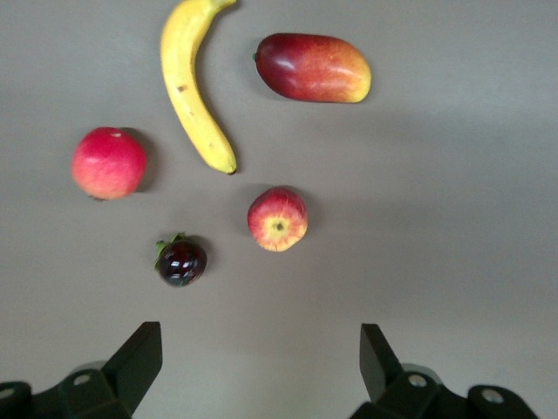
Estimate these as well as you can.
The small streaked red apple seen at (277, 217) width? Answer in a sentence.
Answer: The real-world width of the small streaked red apple seen at (277, 217) is close to 7.1 cm.
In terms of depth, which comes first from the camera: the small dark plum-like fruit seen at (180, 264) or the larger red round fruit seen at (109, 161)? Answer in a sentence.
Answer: Of the small dark plum-like fruit seen at (180, 264) and the larger red round fruit seen at (109, 161), the lower depth value goes to the larger red round fruit.
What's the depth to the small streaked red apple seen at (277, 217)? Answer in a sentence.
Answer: In camera coordinates, the small streaked red apple seen at (277, 217) has a depth of 37.3 cm.
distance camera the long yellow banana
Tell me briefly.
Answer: The depth of the long yellow banana is 34.0 cm.
